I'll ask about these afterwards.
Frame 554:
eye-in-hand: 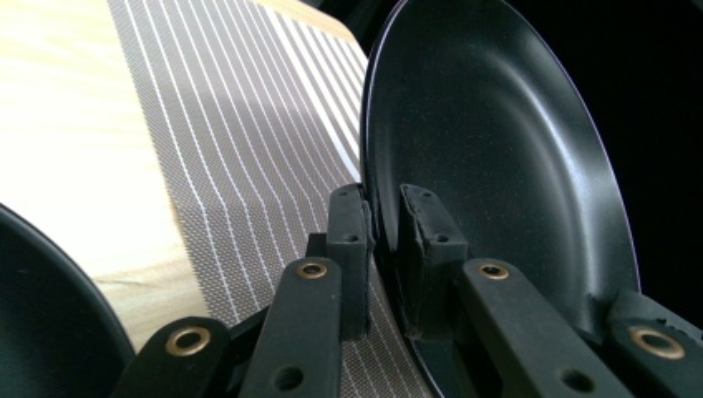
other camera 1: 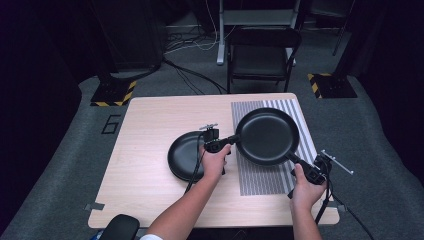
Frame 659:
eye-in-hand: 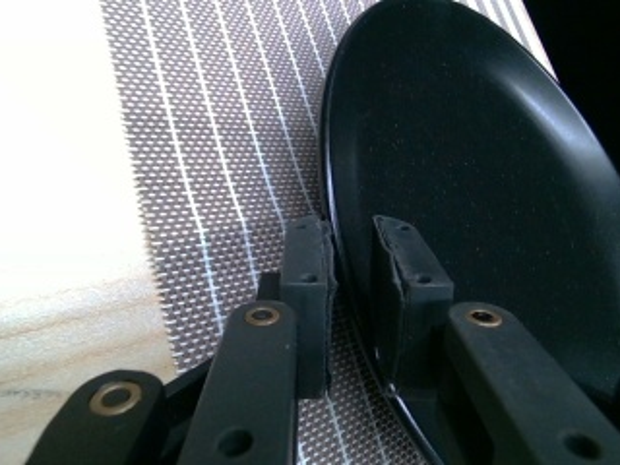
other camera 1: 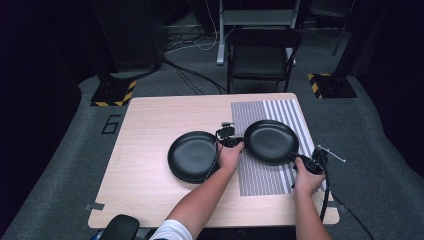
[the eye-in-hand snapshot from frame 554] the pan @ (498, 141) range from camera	20.3 centimeters
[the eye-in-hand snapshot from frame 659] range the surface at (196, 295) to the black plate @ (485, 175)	14.3 centimeters
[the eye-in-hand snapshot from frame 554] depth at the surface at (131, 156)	18.1 centimeters
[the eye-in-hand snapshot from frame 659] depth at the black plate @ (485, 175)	19.0 centimeters
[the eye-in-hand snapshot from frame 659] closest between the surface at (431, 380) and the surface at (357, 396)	the surface at (431, 380)
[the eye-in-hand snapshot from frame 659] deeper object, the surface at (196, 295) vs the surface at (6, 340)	the surface at (196, 295)
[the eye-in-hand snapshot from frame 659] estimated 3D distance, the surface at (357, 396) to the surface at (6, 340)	8.8 centimeters
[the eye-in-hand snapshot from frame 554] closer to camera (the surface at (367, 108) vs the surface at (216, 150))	the surface at (367, 108)
